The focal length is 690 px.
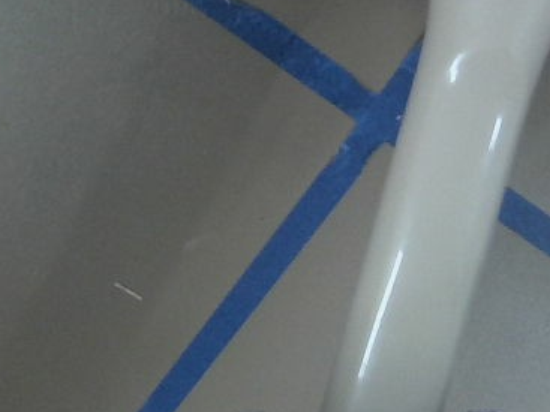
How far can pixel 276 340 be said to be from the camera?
0.222 meters

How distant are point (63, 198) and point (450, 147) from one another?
0.410 ft

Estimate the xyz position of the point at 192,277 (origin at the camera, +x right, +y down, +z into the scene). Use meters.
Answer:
(-0.025, 0.022, 0.216)

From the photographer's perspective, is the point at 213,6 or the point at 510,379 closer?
the point at 213,6

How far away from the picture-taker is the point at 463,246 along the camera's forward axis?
0.130 m

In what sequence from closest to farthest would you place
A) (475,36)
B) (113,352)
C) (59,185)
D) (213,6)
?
(475,36) < (213,6) < (59,185) < (113,352)

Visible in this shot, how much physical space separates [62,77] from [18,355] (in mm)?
94

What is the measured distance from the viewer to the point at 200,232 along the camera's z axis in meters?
0.210

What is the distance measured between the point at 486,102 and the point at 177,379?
0.484 ft

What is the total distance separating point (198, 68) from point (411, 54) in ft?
0.191

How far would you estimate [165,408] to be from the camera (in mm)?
235

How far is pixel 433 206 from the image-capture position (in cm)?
13.0

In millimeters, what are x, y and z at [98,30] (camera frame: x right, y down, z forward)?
(-48, -47, 190)

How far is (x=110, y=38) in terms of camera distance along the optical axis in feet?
0.624

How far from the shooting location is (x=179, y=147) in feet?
0.658

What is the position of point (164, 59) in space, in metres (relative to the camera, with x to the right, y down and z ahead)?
(-0.030, -0.040, 0.191)

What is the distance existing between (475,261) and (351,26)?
0.269ft

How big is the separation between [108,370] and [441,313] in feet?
0.442

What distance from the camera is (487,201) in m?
0.129

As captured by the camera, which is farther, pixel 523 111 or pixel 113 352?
pixel 113 352

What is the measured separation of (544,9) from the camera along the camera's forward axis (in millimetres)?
125

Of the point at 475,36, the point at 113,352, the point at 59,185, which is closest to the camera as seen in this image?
the point at 475,36

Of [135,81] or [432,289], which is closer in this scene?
[432,289]
